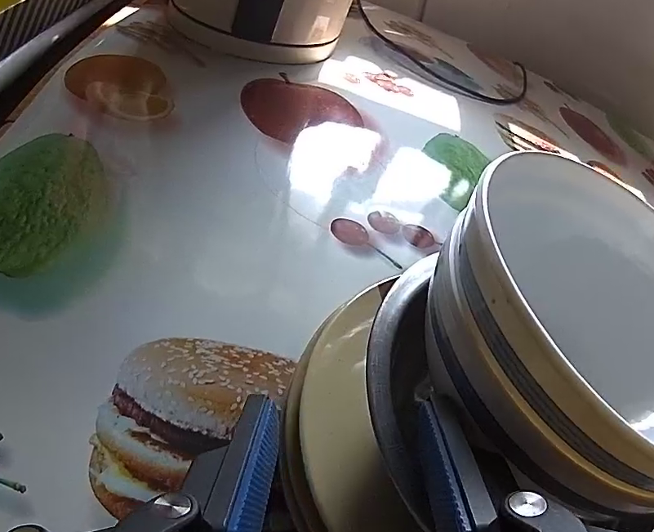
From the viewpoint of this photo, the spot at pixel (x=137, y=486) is 0.15 meters away.
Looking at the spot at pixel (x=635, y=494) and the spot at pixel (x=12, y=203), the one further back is the spot at pixel (x=12, y=203).
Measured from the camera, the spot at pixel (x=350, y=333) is 0.18 meters away.
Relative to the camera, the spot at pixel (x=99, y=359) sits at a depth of 0.17 meters.
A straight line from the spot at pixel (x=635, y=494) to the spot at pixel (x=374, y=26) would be 0.48 meters long.
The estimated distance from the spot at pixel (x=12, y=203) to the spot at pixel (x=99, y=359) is 0.09 meters.
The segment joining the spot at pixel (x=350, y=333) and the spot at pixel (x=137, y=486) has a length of 0.09 meters.
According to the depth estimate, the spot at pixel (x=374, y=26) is 0.47 meters from the camera.
